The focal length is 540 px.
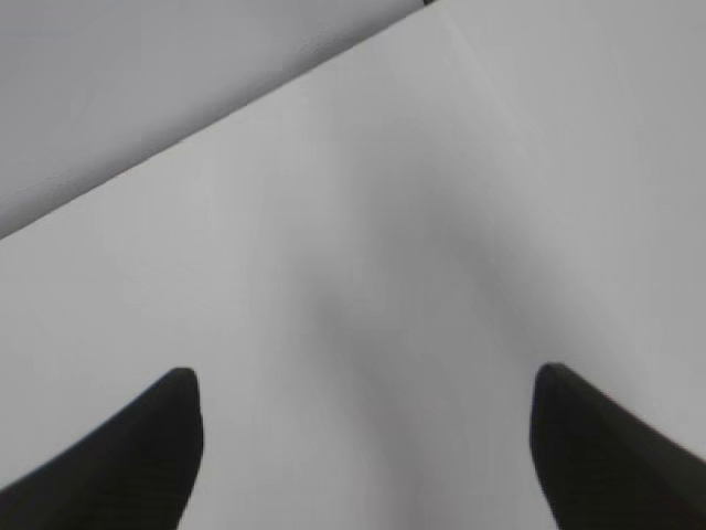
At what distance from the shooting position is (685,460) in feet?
0.245

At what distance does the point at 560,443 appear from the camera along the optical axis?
97 mm

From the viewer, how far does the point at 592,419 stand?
0.286ft

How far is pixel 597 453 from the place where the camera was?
0.085m

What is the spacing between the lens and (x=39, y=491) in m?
0.071

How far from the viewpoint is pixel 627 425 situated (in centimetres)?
8.4

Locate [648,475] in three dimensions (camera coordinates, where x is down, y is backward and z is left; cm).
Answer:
(3.0, -7.4, -3.9)

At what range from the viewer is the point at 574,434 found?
0.093 metres

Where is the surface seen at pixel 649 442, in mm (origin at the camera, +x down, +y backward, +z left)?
(28, -79, -43)

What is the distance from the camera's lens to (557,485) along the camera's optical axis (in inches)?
3.87

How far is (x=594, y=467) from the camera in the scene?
0.086m
